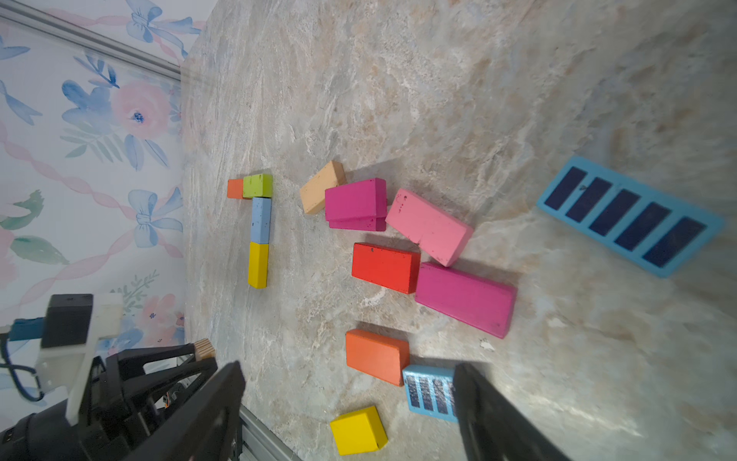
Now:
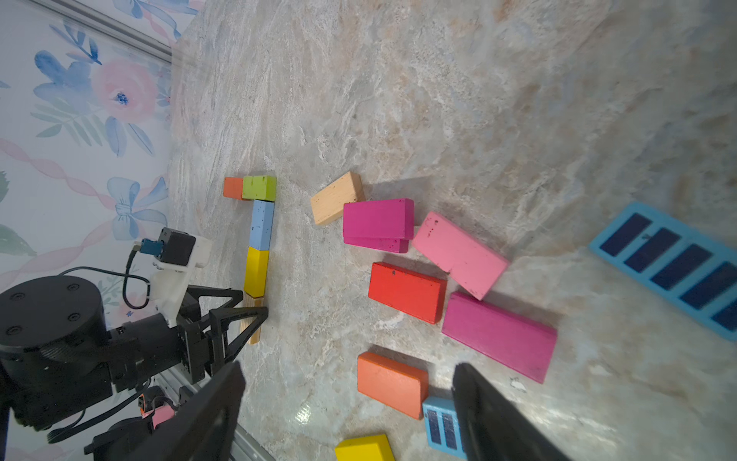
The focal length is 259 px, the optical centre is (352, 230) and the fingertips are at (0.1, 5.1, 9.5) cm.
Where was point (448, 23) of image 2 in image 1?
[410, 12]
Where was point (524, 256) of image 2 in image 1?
[485, 222]
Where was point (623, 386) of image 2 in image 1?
[578, 335]
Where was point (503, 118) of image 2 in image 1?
[460, 95]
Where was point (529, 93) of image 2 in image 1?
[482, 68]
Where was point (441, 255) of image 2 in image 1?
[411, 228]
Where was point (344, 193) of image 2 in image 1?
[328, 181]
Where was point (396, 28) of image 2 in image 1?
[366, 23]
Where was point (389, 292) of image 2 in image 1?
[370, 269]
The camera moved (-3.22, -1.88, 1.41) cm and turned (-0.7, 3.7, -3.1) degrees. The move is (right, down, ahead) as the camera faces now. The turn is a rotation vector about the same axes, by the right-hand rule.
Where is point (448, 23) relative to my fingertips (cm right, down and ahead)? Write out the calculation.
Match in image 1: (410, 12)
Lens distortion: small
Without the rotation = (410, 12) rotated by (0.7, -3.7, 3.1) degrees = (405, 13)
Disparity in x = 405 - 448 = -43 px
Pixels from centre = 405 - 352 = 53 px
Depth = (focal length * move right - pixels from centre * move ahead) / disparity = (259 * (-3.22) - 53 * 1.41) / (-43) = (-833.98 - 74.73) / (-43) = -908.71 / (-43) = 21.1 cm
Right of the camera ~ 7.9 cm
Down from the camera ~ -15.8 cm
Offset = (right, down, depth) - fingertips = (7.9, -15.8, 21.1) - (0.1, 5.1, 9.5) = (7.8, -20.9, 11.6) cm
Is that point where the fingertips would close? no
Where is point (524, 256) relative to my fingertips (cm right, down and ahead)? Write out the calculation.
Match in image 1: (485, 222)
Lens distortion: small
Without the rotation = (485, 222) rotated by (0.7, -3.7, 3.1) degrees = (465, 226)
Disparity in x = 465 - 524 = -59 px
Pixels from centre = 465 - 352 = 113 px
Depth = (focal length * move right - pixels from centre * move ahead) / disparity = (259 * (-3.22) - 113 * 1.41) / (-59) = (-833.98 - 159.33) / (-59) = -993.31 / (-59) = 16.8 cm
Right of the camera = (x - centre x) * depth / focal length = (524 - 352) * 16.8 / 259 = 11.2 cm
Down from the camera = (y - centre y) * depth / focal length = (256 - 230) * 16.8 / 259 = 1.7 cm
Offset = (right, down, depth) - fingertips = (11.2, 1.7, 16.8) - (0.1, 5.1, 9.5) = (11.1, -3.4, 7.3) cm
Is that point where the fingertips would close? no
